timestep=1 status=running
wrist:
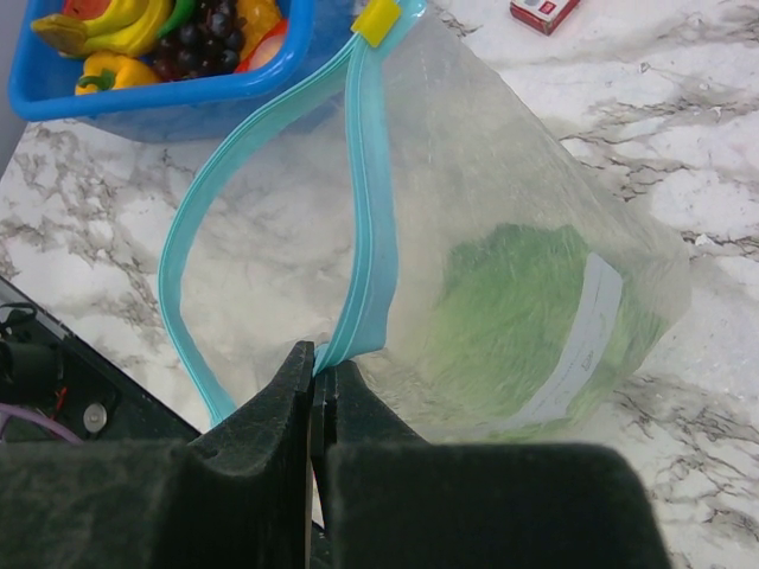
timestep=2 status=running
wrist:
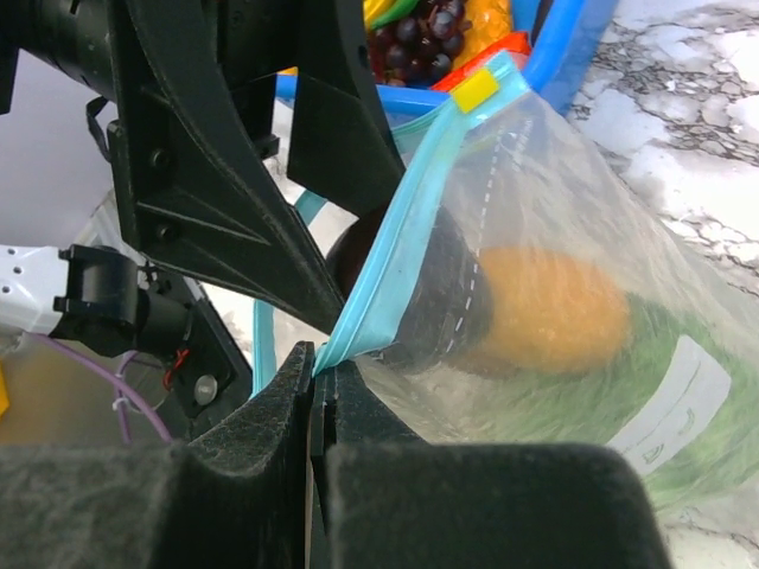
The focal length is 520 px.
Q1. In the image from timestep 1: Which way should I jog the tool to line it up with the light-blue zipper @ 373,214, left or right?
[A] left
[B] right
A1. B

